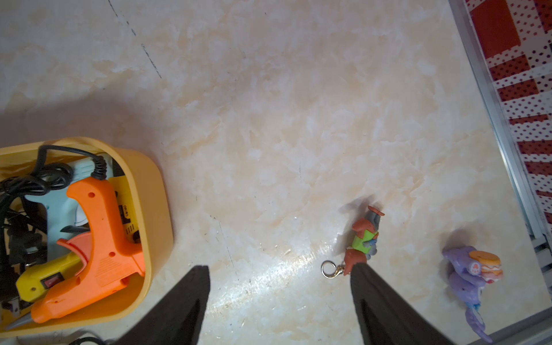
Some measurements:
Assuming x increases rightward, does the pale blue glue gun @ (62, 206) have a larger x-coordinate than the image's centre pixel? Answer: No.
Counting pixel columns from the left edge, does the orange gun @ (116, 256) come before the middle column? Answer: Yes.
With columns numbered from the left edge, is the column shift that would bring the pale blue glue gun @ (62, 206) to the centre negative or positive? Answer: Positive.
